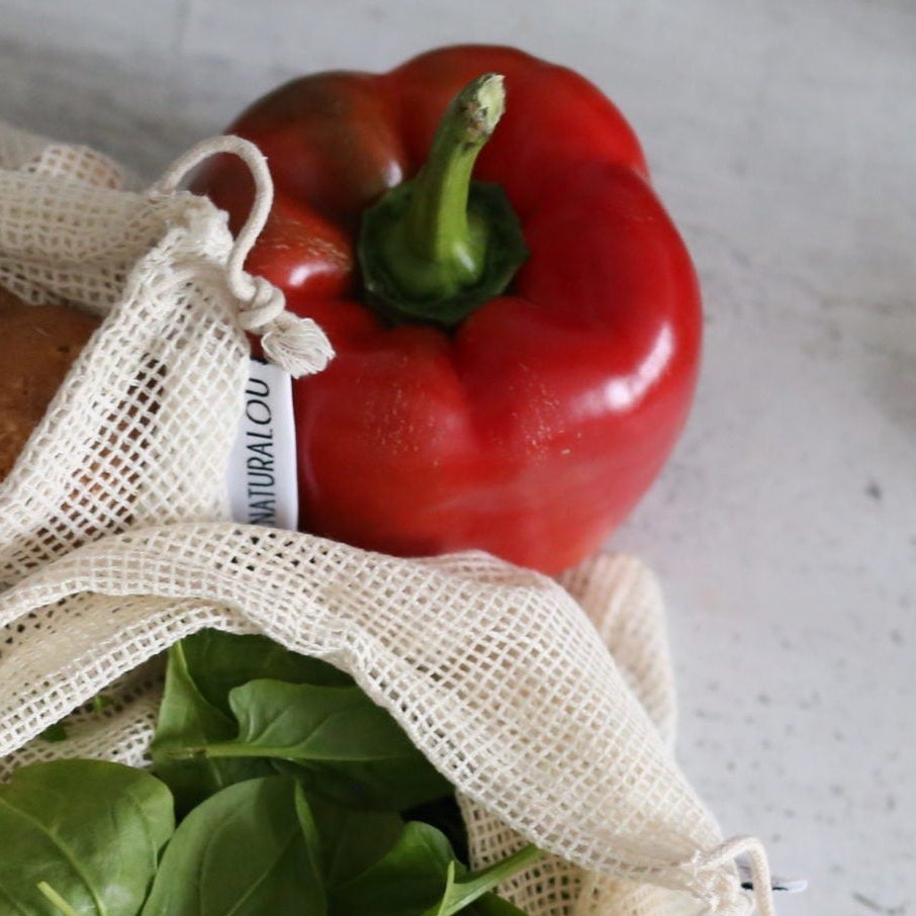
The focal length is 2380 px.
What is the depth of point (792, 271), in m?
0.505
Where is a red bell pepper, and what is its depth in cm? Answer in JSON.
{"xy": [472, 304], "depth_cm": 43.4}
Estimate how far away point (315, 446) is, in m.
0.430
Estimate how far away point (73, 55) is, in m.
0.508
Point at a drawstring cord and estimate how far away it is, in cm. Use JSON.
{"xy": [243, 284], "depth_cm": 40.5}
